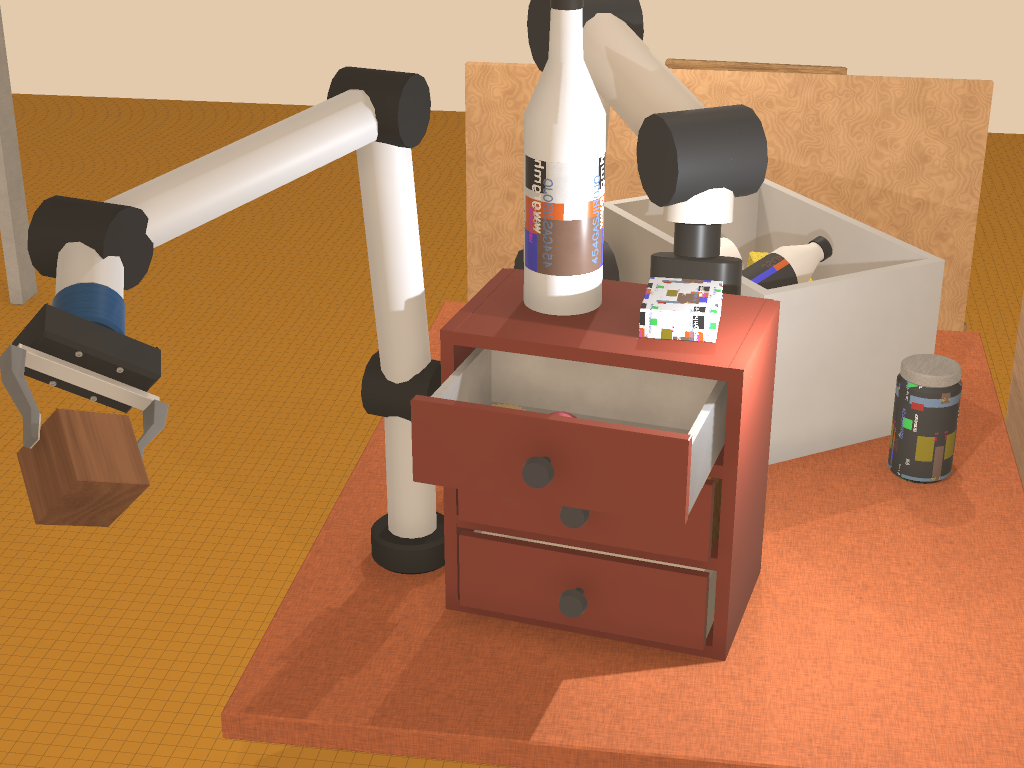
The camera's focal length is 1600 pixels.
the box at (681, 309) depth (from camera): 1.5 m
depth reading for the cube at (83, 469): 1.1 m
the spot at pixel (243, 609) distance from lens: 3.2 m
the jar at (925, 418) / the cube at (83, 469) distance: 1.1 m
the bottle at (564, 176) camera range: 1.5 m
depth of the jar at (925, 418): 1.8 m
